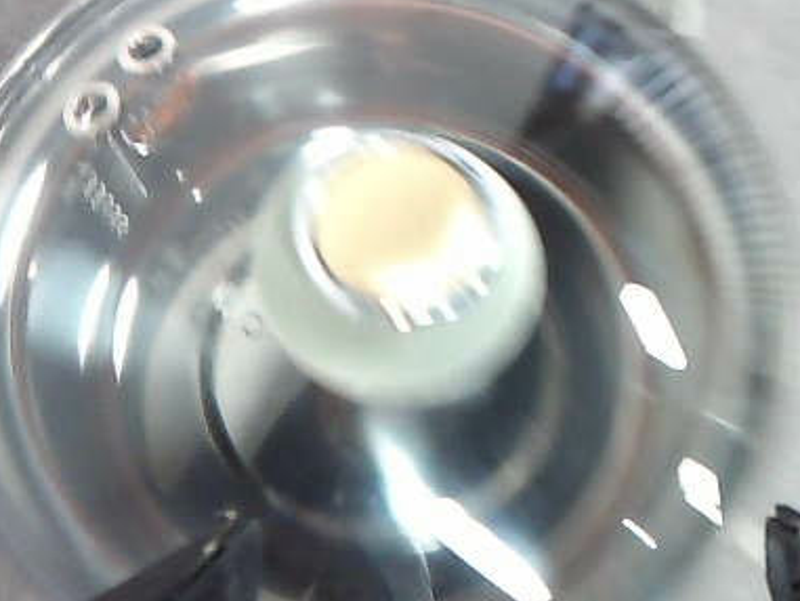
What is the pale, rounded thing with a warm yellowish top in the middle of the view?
A whitish, shiny rounded object

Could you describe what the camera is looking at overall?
It is a blurry close-up of a shiny, clear, circular object with curved rings and bright reflections. A pale rounded piece with a yellowish top sits near the middle, and dark shapes show at the lower edges. A light grey surface is visible around the outside.

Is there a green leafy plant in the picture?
No, there is no leafy plant in view.

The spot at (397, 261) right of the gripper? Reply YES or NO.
NO

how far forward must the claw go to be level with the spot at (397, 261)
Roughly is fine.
I'd say 4 in.

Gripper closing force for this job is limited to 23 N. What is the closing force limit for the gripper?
23 N

